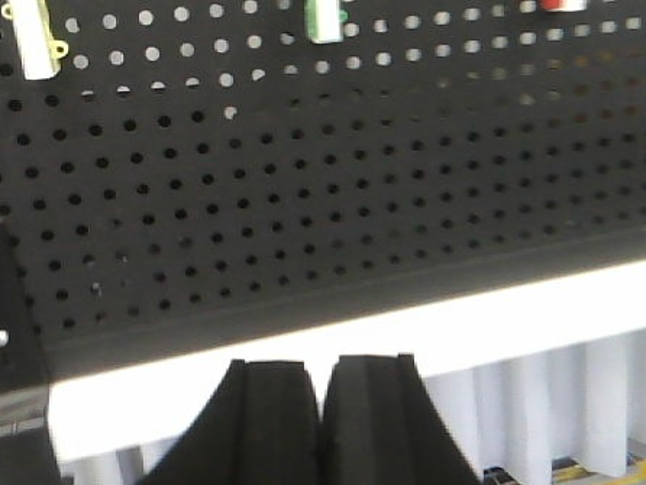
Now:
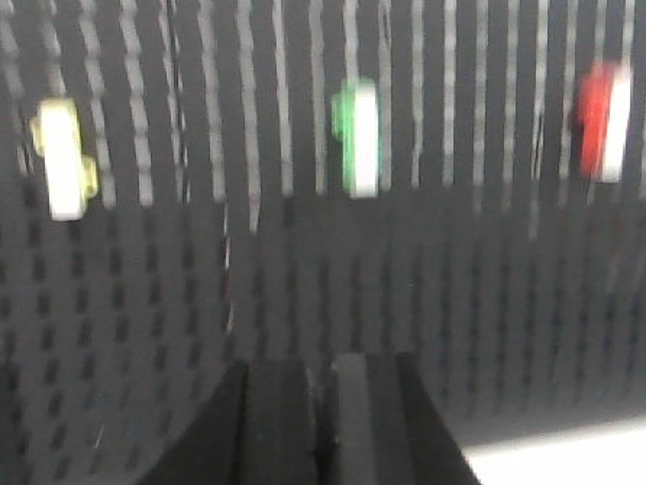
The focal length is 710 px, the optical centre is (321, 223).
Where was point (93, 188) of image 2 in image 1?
[63, 49]
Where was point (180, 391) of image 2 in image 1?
[171, 244]
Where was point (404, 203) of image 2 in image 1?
[370, 43]
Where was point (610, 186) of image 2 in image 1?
[574, 19]
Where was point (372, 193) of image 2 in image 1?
[337, 38]
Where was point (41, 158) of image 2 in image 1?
[9, 25]
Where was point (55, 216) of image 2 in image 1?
[29, 77]
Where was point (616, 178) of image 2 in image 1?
[579, 10]
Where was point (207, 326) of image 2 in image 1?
[190, 182]
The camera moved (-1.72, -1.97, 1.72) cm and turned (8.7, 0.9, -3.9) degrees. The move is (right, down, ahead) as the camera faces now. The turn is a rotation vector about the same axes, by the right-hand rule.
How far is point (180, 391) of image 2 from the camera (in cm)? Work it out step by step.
Same point in image 1: (171, 244)
Lens distortion: small
With the camera's turn undone = (171, 244) rotated by (-8.7, -0.9, 3.9) degrees = (152, 342)
Shift in y = 342 - 391 = -49 px
Pixels from centre = 342 - 223 = 119 px
Depth = (focal length * move down - pixels from centre * move ahead) / shift = (710 * (-1.97) - 119 * 1.72) / (-49) = (-1398.7 - 204.68) / (-49) = -1603.38 / (-49) = 32.7 cm
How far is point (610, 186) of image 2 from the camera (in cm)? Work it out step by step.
Same point in image 1: (574, 19)
Lens distortion: small
With the camera's turn undone = (574, 19) rotated by (-8.7, -0.9, 3.9) degrees = (564, 149)
Shift in x = 564 - 610 = -46 px
Pixels from centre = 564 - 321 = 243 px
Depth = (focal length * move right - pixels from centre * move ahead) / shift = (710 * (-1.72) - 243 * 1.72) / (-46) = (-1221.2 - 417.96) / (-46) = -1639.16 / (-46) = 35.6 cm
